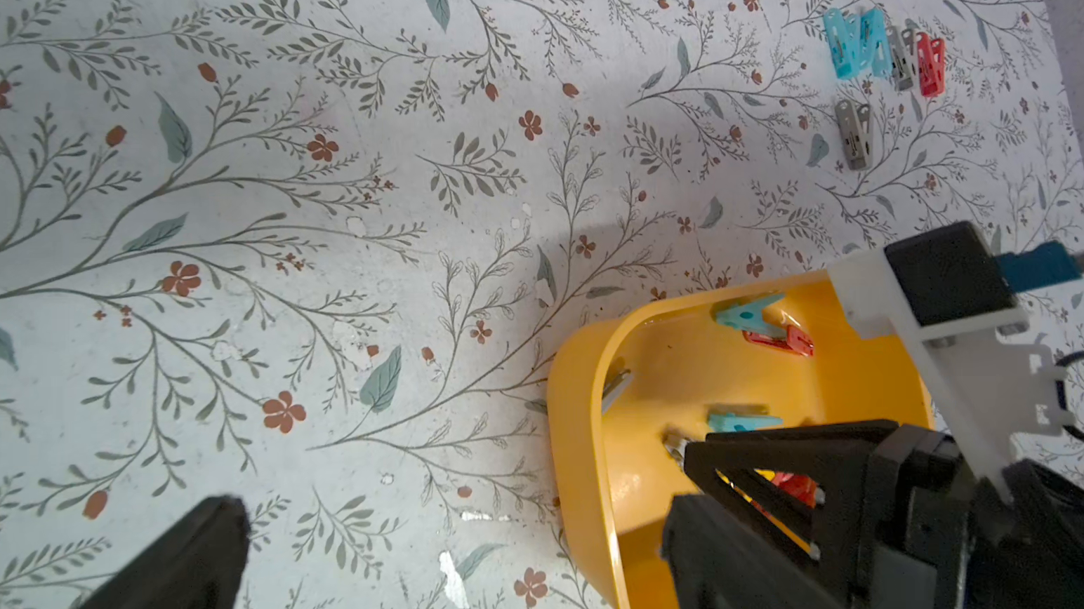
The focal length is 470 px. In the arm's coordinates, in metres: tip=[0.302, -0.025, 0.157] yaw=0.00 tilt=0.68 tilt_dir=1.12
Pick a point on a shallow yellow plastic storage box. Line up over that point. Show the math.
Shallow yellow plastic storage box: at (695, 365)
Where the gripper would land: (374, 397)
Offset right in the image ≈ 0.210 m
Offset up in the image ≈ 0.008 m
Image right, in the arm's axes = (cos(yaw), sin(yaw)) = (cos(0.00), sin(0.00)) = (1.000, 0.000)
Image up, in the arm's axes = (-sin(yaw), cos(yaw)) = (0.000, 1.000)
Move = offset right × image right + offset up × image up = 0.210 × (1.000, 0.000) + 0.008 × (0.000, 1.000) = (0.210, 0.008) m
Target = tip + move = (0.302, -0.025) + (0.210, 0.008) = (0.512, -0.017) m
Distance to move = √(0.210² + 0.008²) = 0.210 m
Already lined up (within 0.02 m)? 0.210 ≥ 0.02, so no
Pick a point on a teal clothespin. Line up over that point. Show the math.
Teal clothespin: at (742, 318)
Where the gripper would land: (374, 397)
Offset right in the image ≈ 0.245 m
Offset up in the image ≈ 0.037 m
Image right, in the arm's axes = (cos(yaw), sin(yaw)) = (cos(0.00), sin(0.00)) = (1.000, 0.000)
Image up, in the arm's axes = (-sin(yaw), cos(yaw)) = (0.000, 1.000)
Move = offset right × image right + offset up × image up = 0.245 × (1.000, 0.000) + 0.037 × (0.000, 1.000) = (0.245, 0.037) m
Target = tip + move = (0.302, -0.025) + (0.245, 0.037) = (0.547, 0.012) m
Distance to move = √(0.245² + 0.037²) = 0.248 m
Already lined up (within 0.02 m)? 0.248 ≥ 0.02, so no
